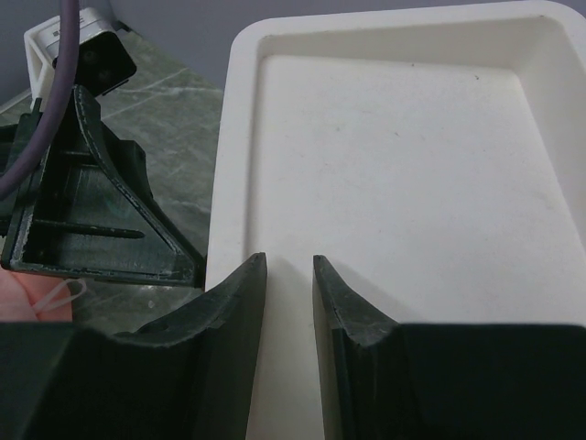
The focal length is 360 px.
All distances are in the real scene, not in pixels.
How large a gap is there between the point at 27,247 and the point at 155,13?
1.467 feet

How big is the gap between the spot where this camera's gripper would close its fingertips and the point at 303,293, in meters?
0.021

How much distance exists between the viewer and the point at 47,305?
0.354 m

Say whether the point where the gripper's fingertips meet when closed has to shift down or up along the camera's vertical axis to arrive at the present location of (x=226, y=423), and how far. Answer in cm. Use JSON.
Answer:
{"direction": "down", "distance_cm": 2.8}

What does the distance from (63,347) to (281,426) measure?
0.128 meters

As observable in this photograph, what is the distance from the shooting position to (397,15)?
205 millimetres

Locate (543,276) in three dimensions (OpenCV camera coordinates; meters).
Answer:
(0.116, 0.028, 0.170)

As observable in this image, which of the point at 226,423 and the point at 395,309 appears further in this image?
the point at 395,309

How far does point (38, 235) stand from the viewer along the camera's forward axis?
0.174 meters

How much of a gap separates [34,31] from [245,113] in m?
0.141

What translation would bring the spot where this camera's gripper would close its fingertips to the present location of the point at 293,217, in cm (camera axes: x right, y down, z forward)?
(0.2, -1.9, 2.6)

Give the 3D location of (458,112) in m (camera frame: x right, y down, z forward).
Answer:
(0.091, -0.061, 0.207)

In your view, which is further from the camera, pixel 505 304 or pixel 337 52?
pixel 337 52

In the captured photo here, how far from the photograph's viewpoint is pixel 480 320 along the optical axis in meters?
0.161

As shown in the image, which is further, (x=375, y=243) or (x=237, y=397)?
(x=375, y=243)

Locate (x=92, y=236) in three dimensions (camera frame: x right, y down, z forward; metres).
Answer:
(-0.106, 0.010, 0.183)

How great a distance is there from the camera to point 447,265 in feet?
0.559

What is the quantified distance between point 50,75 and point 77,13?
0.065 meters

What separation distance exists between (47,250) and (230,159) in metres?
0.102

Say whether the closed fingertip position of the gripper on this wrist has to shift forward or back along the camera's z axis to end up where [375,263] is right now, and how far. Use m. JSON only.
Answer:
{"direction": "forward", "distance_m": 0.020}

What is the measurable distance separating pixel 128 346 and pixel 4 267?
0.172 m

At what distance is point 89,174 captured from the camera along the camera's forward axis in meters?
0.193

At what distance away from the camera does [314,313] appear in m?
0.151

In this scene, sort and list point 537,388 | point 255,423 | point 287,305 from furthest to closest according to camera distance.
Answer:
1. point 287,305
2. point 255,423
3. point 537,388

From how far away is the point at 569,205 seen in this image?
0.603ft

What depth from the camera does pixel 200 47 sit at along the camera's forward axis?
0.480 meters

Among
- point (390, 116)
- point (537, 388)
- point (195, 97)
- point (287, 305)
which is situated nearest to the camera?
point (537, 388)
